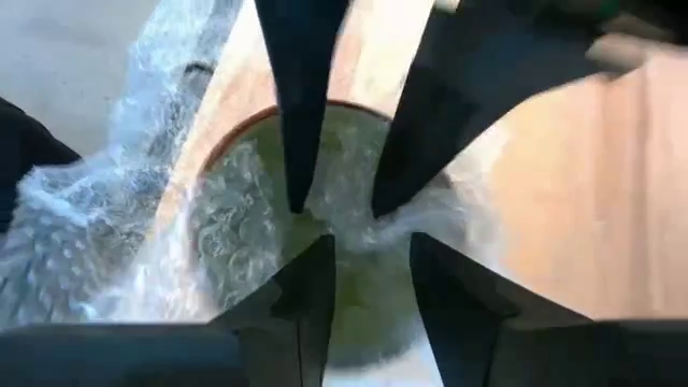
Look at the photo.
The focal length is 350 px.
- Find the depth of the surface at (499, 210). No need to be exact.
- About 0.23 m.
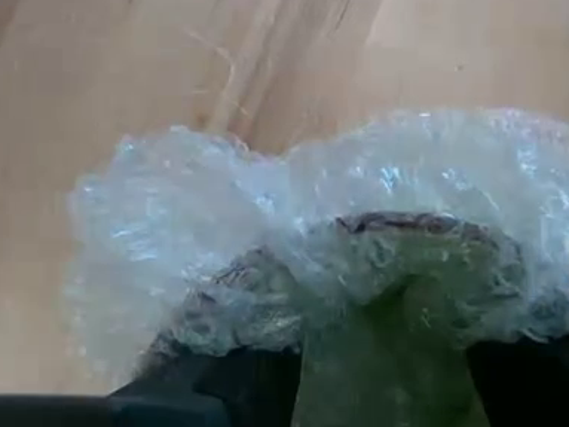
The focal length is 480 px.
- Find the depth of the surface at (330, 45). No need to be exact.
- About 0.16 m.
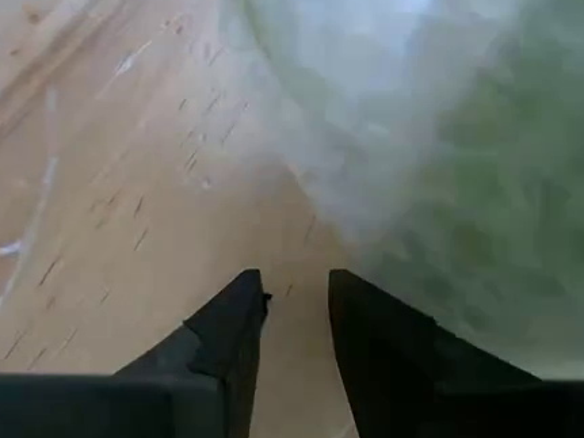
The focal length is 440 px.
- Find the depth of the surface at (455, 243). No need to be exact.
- About 0.12 m.
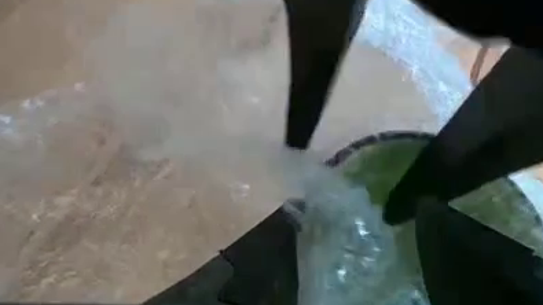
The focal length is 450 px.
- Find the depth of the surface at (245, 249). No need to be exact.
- About 0.08 m.
